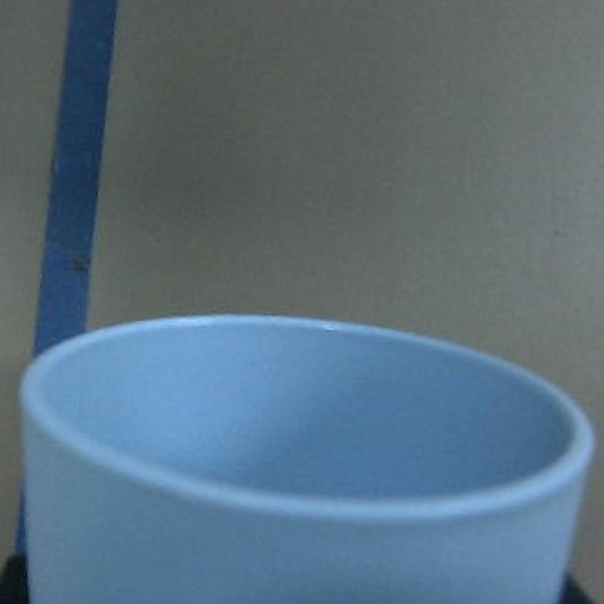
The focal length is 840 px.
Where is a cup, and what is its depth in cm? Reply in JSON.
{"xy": [298, 528], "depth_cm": 11.0}
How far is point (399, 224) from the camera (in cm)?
19.1
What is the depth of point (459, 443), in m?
0.175
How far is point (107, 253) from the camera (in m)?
0.183
